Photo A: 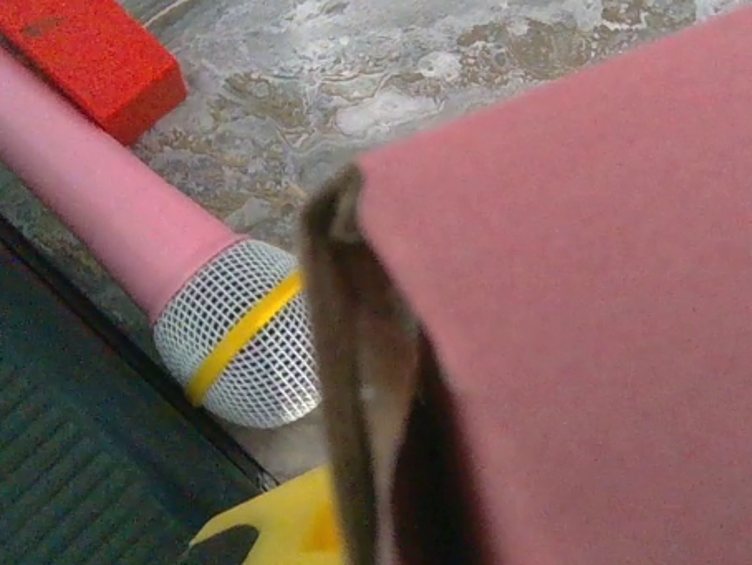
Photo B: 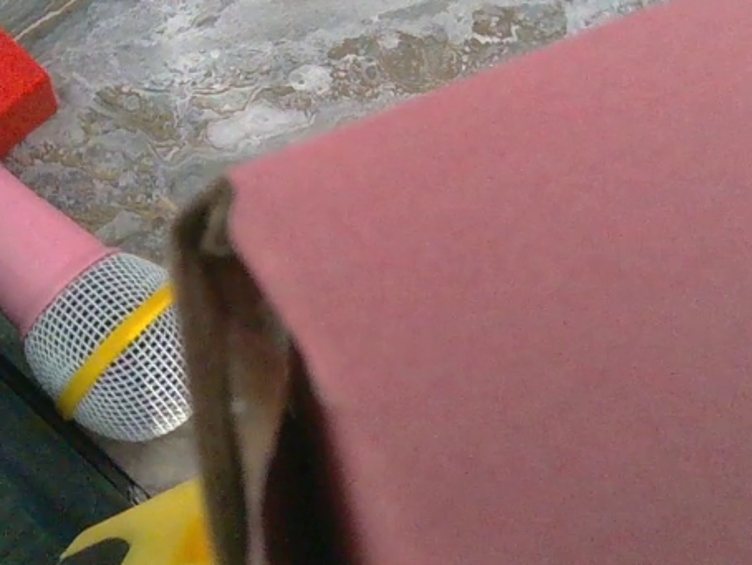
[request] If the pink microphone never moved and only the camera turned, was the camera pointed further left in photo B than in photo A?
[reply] No
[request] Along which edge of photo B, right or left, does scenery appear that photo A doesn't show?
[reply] Right
